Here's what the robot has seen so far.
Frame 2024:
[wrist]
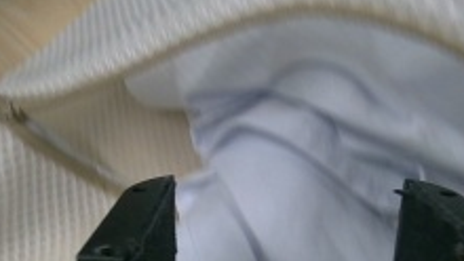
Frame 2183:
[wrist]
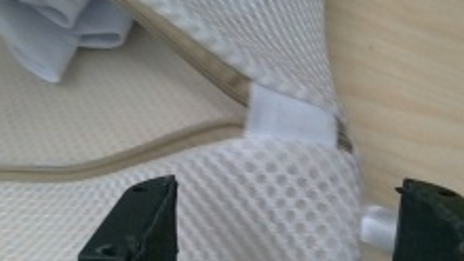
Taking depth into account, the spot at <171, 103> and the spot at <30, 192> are 6 cm apart.
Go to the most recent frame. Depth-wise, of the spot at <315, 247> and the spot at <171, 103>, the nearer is the spot at <315, 247>.
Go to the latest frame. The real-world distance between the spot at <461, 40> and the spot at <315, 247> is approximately 14 cm.
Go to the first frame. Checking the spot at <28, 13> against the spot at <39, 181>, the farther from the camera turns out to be the spot at <28, 13>.
